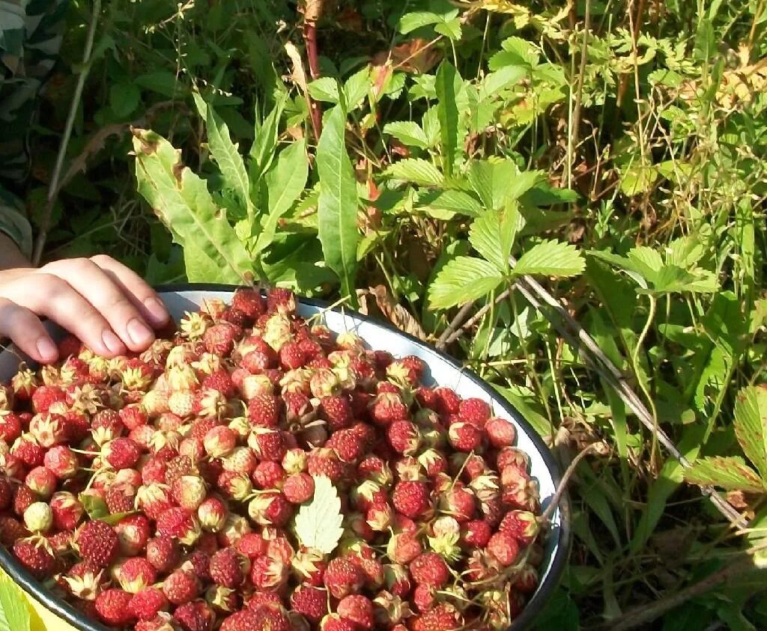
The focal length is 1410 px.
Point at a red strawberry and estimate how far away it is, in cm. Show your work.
Location: (97, 543)
Endpoints: (88, 522), (107, 565)
Size in the image = √((107 - 88)² + (565 - 522)²) = 47 px
Physical size ≈ 1.8 cm
Distance = focal length × physical size / size in the image = 1410 × 1.8 / 47 = 54.0 cm
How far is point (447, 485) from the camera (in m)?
0.573
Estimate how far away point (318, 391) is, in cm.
58.7
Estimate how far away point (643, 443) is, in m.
0.726
